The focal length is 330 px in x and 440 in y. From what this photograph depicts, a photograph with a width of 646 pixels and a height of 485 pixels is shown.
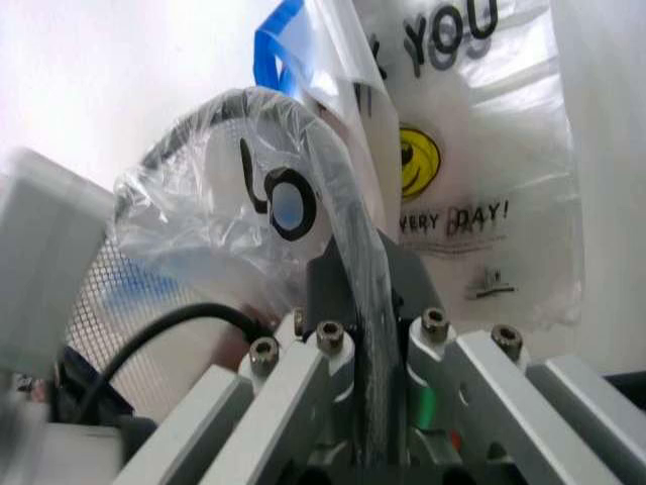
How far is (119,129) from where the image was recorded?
456mm

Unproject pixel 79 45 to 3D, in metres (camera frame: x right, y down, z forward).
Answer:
(-0.314, -0.195, 0.423)

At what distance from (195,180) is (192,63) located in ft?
0.927

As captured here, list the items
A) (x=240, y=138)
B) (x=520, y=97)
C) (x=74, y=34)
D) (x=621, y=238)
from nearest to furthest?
(x=240, y=138)
(x=520, y=97)
(x=621, y=238)
(x=74, y=34)

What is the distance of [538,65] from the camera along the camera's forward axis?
0.278m

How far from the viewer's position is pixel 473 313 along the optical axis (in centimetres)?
38.6

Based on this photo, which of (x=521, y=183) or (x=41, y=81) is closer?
(x=521, y=183)

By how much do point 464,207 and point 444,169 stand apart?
3.7 centimetres

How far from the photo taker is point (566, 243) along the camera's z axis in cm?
31.2

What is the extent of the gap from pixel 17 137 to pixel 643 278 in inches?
33.93

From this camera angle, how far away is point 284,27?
26.8cm

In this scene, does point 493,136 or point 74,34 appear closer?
point 493,136

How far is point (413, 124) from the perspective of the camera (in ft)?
1.101

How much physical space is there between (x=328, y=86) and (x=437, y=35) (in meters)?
0.112

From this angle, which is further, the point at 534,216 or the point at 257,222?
the point at 534,216

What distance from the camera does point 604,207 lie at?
0.356 meters

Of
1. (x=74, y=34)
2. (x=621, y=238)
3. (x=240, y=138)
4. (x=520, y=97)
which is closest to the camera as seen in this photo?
(x=240, y=138)

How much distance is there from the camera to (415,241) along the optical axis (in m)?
0.382

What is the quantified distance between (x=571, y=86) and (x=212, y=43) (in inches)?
15.26

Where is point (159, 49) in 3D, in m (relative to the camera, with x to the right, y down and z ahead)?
(-0.198, -0.182, 0.402)

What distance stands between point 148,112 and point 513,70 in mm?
427

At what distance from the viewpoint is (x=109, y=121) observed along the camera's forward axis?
1.491ft

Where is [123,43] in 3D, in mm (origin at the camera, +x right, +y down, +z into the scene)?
(-248, -190, 409)
